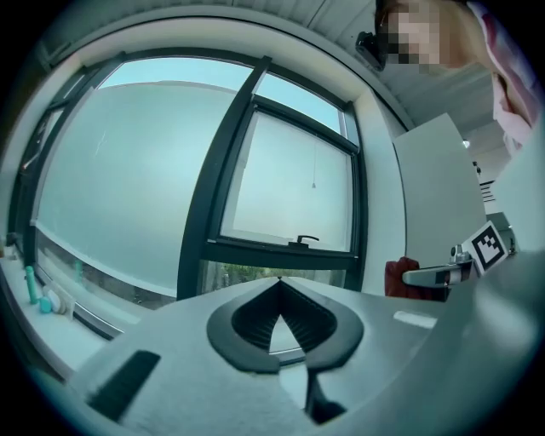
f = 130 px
From where this photo was taken, how far away is point column 199, row 266? Answer in a sentence.

It's 414 mm away.

For this image, determine the depth of point column 215, row 182. Answer in a sentence.

I'd say 467 mm.

Estimate the camera's range to point column 383, row 140. Answer in a sentence.

It's about 698 mm away.

Distance of point column 341, row 246 from the lens? Tell me briefly.

Depth: 790 mm.

